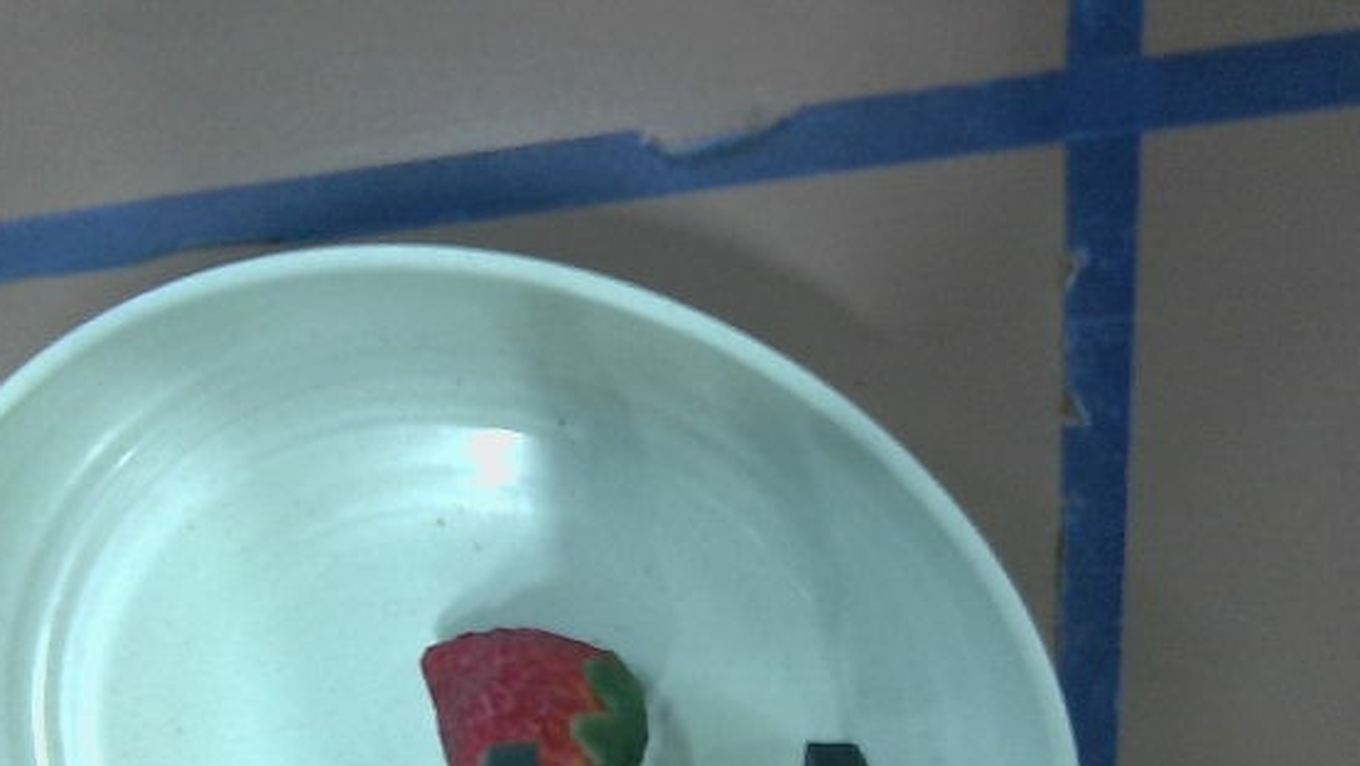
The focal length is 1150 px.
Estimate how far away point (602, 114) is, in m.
0.165
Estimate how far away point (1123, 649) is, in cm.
18.4
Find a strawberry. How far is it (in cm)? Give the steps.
Position in the image: (538, 688)
Endpoints: (440, 727), (646, 727)
Apparent size = 646 - 440 = 206 px
Physical size ≈ 3.1 cm
Depth = focal length · physical size / apparent size = 1150 · 3.1 / 206 = 17.3 cm
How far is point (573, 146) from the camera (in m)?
0.167
